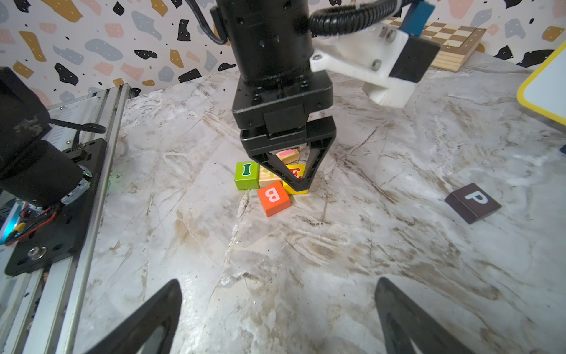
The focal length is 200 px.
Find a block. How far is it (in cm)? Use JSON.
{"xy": [274, 198], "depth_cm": 22.2}
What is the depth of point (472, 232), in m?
0.192
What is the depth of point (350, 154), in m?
0.269
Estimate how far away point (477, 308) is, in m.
0.157
